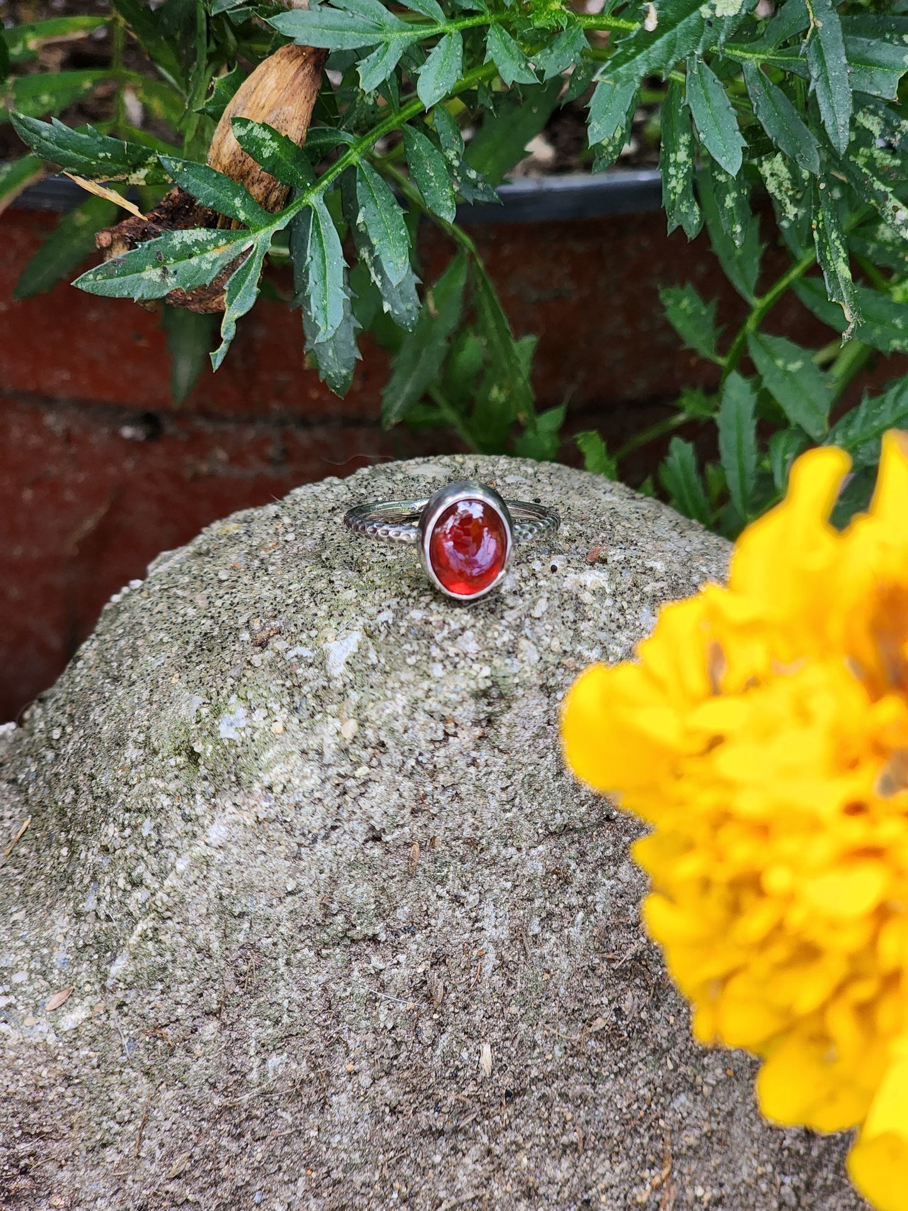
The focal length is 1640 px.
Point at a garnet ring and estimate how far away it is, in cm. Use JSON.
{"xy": [458, 533], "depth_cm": 15.0}
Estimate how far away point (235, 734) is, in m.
0.150
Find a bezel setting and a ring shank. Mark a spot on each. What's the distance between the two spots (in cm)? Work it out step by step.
Bezel setting: at (436, 515), depth ≈ 15.0 cm
Ring shank: at (412, 510), depth ≈ 15.7 cm
Offset in the image plane ≈ 0.3 cm
Depth offset = 15.7 - 15.0 = 0.7 cm
Total distance = sqrt(offset in the image plane^2 + depth offset^2) = sqrt(0.3^2 + 0.7^2) = 0.8 cm
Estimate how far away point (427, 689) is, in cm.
15.2
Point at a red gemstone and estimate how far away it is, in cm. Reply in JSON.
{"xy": [467, 547], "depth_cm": 15.1}
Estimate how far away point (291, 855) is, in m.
0.148
